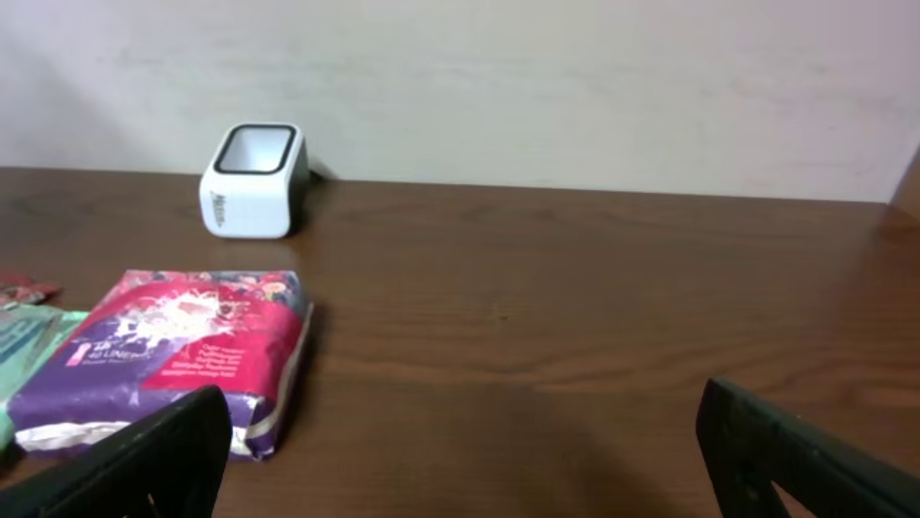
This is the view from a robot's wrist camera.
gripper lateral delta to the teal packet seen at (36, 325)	Left 278 mm.
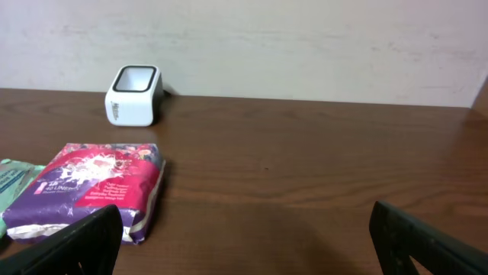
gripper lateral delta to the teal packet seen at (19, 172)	Left 280 mm.
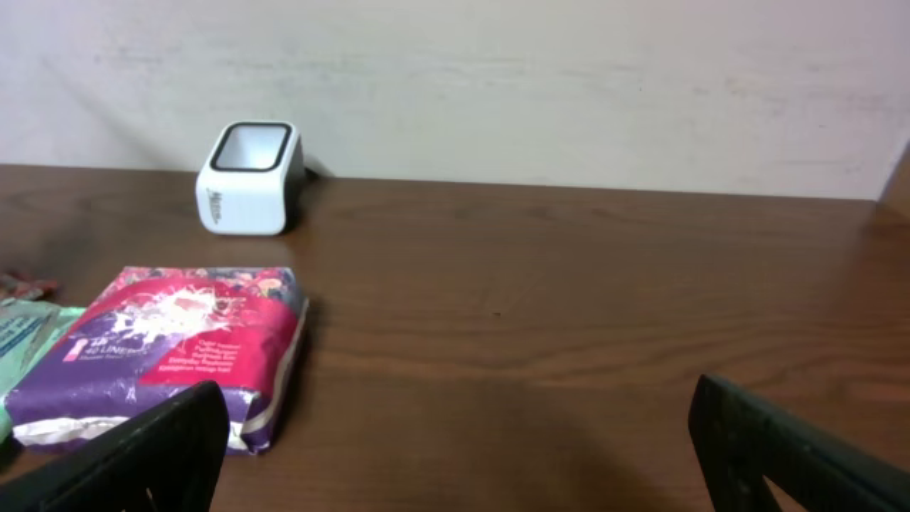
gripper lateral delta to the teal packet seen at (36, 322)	Left 276 mm.
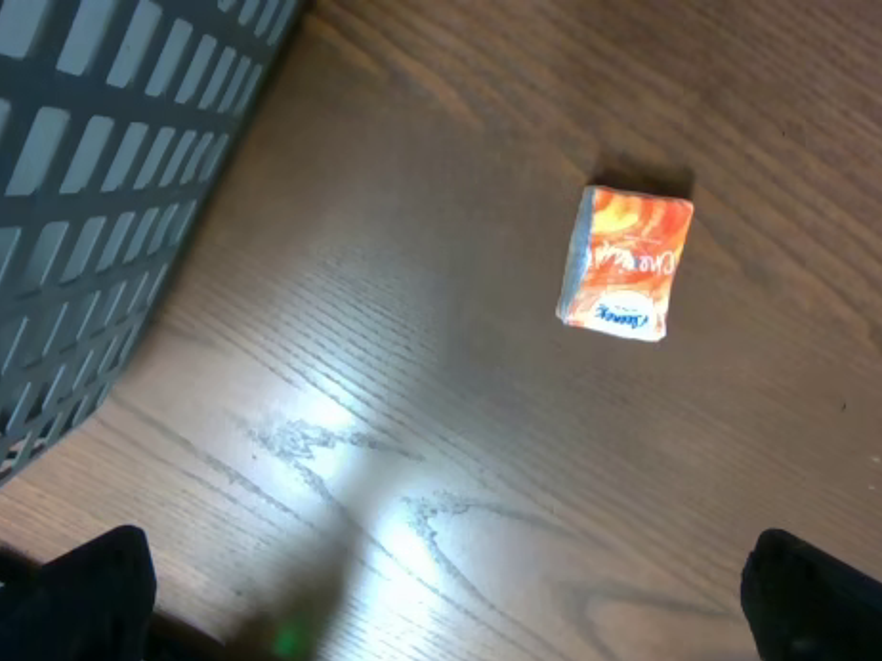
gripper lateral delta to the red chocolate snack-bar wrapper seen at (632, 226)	Right 97 mm.
